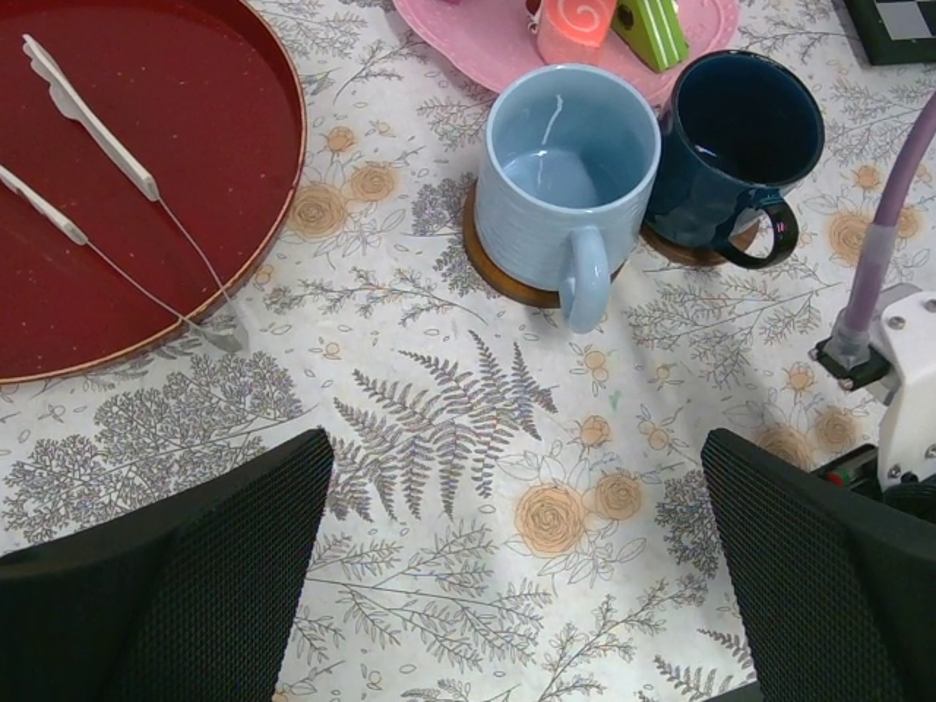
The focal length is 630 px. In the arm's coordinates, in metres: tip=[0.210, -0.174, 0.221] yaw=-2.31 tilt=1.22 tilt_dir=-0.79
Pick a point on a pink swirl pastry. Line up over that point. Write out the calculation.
Pink swirl pastry: at (571, 44)
Spot straight below the gripper: (474, 519)
Error right in the picture ≈ 0.053 m
Error up in the picture ≈ 0.307 m
Picture right, in the arm's axes = (cos(yaw), sin(yaw)) = (cos(-2.31), sin(-2.31)) = (-0.674, -0.739)
Picture up, in the arm's axes = (-sin(yaw), cos(yaw)) = (0.739, -0.674)
Move = error right * picture right + error up * picture up = 0.053 * (-0.674, -0.739) + 0.307 * (0.739, -0.674) = (0.191, -0.246) m
Target = tip + move = (0.210, -0.174) + (0.191, -0.246) = (0.401, -0.420) m
Length of the move = sqrt(0.191^2 + (-0.246)^2) = 0.311 m
Lined up to begin with (within 0.02 m)? 0.311 >= 0.02, so no
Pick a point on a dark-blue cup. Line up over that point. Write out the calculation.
Dark-blue cup: at (739, 117)
Spot straight below the gripper: (474, 519)
Error right in the picture ≈ 0.154 m
Error up in the picture ≈ 0.239 m
Picture right, in the arm's axes = (cos(yaw), sin(yaw)) = (cos(-2.31), sin(-2.31)) = (-0.674, -0.739)
Picture up, in the arm's axes = (-sin(yaw), cos(yaw)) = (0.739, -0.674)
Move = error right * picture right + error up * picture up = 0.154 * (-0.674, -0.739) + 0.239 * (0.739, -0.674) = (0.073, -0.275) m
Target = tip + move = (0.210, -0.174) + (0.073, -0.275) = (0.283, -0.449) m
Length of the move = sqrt(0.073^2 + (-0.275)^2) = 0.285 m
Lined up to begin with (within 0.02 m)? 0.285 >= 0.02, so no
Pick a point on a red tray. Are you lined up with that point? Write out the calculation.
Red tray: at (24, 313)
Spot straight below the gripper: (474, 519)
Error right in the picture ≈ -0.256 m
Error up in the picture ≈ 0.109 m
Picture right, in the arm's axes = (cos(yaw), sin(yaw)) = (cos(-2.31), sin(-2.31)) = (-0.674, -0.739)
Picture up, in the arm's axes = (-sin(yaw), cos(yaw)) = (0.739, -0.674)
Move = error right * picture right + error up * picture up = -0.256 * (-0.674, -0.739) + 0.109 * (0.739, -0.674) = (0.253, 0.116) m
Target = tip + move = (0.210, -0.174) + (0.253, 0.116) = (0.463, -0.058) m
Length of the move = sqrt(0.253^2 + 0.116^2) = 0.278 m
Lined up (within 0.02 m)? 0.278 >= 0.02, so no
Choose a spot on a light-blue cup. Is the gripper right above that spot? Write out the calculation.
Light-blue cup: at (571, 154)
Spot straight below the gripper: (474, 519)
Error right in the picture ≈ 0.054 m
Error up in the picture ≈ 0.225 m
Picture right, in the arm's axes = (cos(yaw), sin(yaw)) = (cos(-2.31), sin(-2.31)) = (-0.674, -0.739)
Picture up, in the arm's axes = (-sin(yaw), cos(yaw)) = (0.739, -0.674)
Move = error right * picture right + error up * picture up = 0.054 * (-0.674, -0.739) + 0.225 * (0.739, -0.674) = (0.130, -0.192) m
Target = tip + move = (0.210, -0.174) + (0.130, -0.192) = (0.340, -0.366) m
Length of the move = sqrt(0.130^2 + (-0.192)^2) = 0.232 m
Lined up (within 0.02 m)? 0.232 >= 0.02, so no
